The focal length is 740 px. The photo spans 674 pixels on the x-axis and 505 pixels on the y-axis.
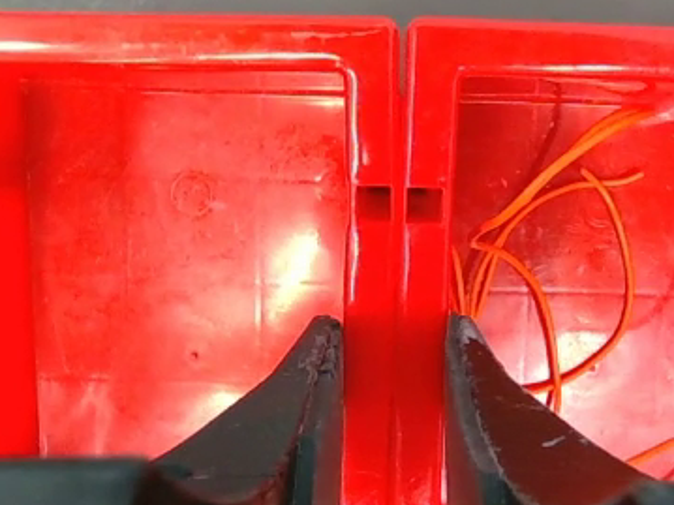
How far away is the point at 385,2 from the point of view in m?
0.210

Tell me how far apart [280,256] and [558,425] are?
14.6 cm

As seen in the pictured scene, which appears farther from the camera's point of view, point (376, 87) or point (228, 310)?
point (228, 310)

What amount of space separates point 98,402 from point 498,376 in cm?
16.4

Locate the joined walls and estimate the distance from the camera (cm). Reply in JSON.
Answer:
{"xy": [395, 109], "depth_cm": 13.6}

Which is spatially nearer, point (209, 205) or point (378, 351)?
point (378, 351)

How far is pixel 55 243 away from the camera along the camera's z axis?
0.744 feet

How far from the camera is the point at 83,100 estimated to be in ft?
0.722

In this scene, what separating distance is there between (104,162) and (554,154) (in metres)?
0.133

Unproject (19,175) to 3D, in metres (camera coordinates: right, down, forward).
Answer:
(-0.092, -0.023, 0.220)

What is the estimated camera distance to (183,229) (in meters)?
0.224

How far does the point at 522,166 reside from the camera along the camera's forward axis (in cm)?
21.1

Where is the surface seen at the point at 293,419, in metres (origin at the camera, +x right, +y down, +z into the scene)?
(-0.005, 0.021, 0.093)

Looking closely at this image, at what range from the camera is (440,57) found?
0.440 ft

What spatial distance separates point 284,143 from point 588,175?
90mm

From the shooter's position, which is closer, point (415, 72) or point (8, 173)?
point (415, 72)

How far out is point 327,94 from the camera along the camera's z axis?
21.4cm

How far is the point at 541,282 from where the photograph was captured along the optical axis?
0.715 feet
